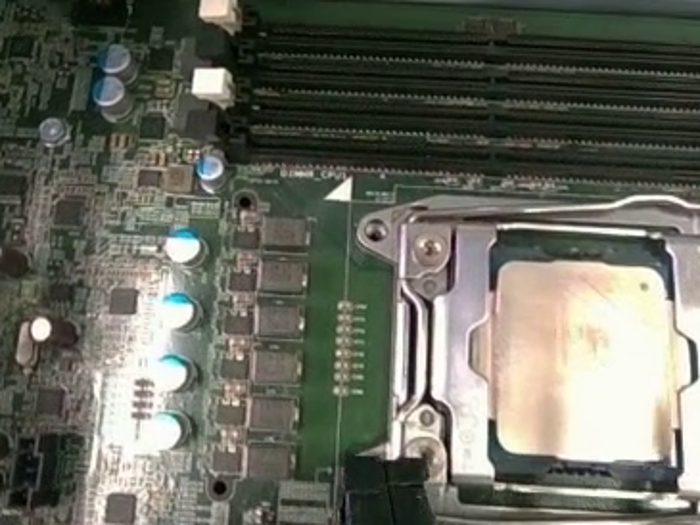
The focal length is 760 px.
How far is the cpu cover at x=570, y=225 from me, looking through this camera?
180 mm.

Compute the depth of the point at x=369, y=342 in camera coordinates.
178 mm.

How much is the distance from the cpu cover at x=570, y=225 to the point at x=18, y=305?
131 mm.

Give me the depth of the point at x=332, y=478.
173 mm.

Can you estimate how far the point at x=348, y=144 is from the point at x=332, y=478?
78 mm.

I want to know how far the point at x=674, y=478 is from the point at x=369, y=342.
72 mm.

